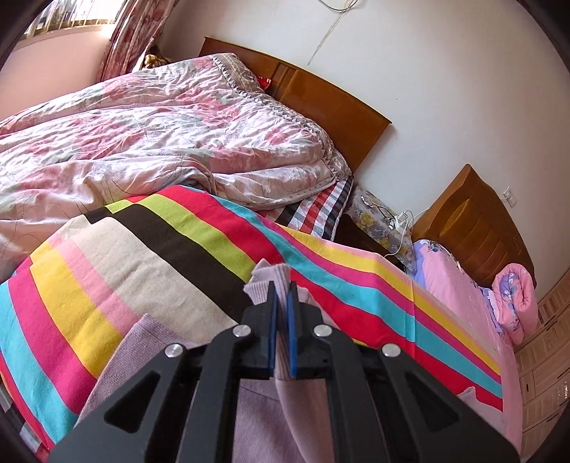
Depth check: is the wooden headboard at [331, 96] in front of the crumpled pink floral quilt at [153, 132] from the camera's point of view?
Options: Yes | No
No
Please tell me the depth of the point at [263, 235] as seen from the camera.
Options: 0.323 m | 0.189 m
0.323 m
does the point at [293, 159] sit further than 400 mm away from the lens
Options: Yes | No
Yes
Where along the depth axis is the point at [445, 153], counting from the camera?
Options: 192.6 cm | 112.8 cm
112.8 cm
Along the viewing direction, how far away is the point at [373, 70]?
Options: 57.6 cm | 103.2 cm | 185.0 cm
103.2 cm
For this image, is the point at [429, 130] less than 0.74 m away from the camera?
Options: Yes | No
No
